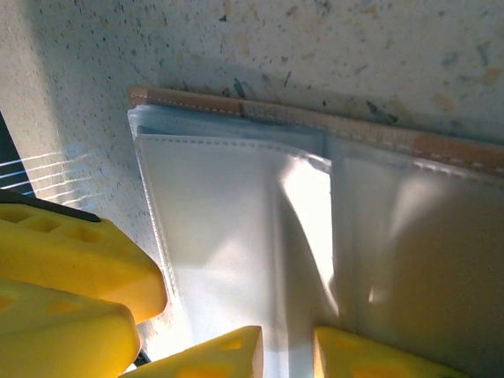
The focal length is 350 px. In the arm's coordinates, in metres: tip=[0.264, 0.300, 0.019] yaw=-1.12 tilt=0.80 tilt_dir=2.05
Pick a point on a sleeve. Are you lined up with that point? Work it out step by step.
Sleeve: at (304, 221)
Where the gripper would land, going straight down: (296, 336)
Error right in the image: about 0.000 m
Error up in the image: about 0.035 m
Image right, in the arm's axes = (cos(yaw), sin(yaw)) = (cos(-1.12), sin(-1.12)) = (0.436, -0.900)
Image up, in the arm's axes = (-sin(yaw), cos(yaw)) = (0.900, 0.436)
Move = error right * image right + error up * image up = 0.000 * (0.436, -0.900) + 0.035 * (0.900, 0.436) = (0.032, 0.015) m
Goal = tip + move = (0.264, 0.300) + (0.032, 0.015) = (0.296, 0.315) m
Length of the move = sqrt(0.032^2 + 0.015^2) = 0.035 m
Lined up (within 0.02 m)? 0.035 >= 0.02, so no
